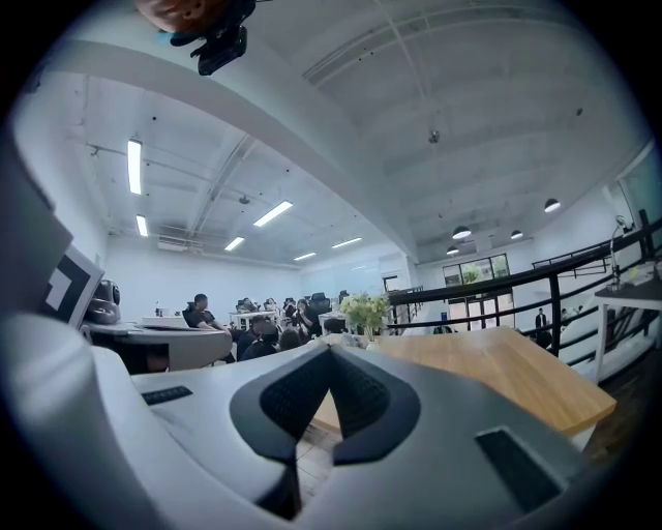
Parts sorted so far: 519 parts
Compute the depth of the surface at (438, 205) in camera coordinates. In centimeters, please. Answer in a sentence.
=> The estimated depth of the surface at (438, 205) from the camera is 436cm.
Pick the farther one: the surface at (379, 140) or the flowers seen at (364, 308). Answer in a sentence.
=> Measured from the camera, the farther of the surface at (379, 140) and the flowers seen at (364, 308) is the surface at (379, 140).
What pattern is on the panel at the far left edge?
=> A black-and-white blocky square pattern
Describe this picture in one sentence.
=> A wide fisheye view from a gripper shows a bright white room with a high ceiling, people gathered on the left, a wooden tabletop, flowers and a dark railing.
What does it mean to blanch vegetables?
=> Boil briefly, then cool in ice water
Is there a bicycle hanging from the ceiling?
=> No, there is no bicycle hanging there.
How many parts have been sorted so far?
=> 519 parts
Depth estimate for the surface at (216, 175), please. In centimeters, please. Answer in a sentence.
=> In camera coordinates, the surface at (216, 175) has a depth of 240cm.
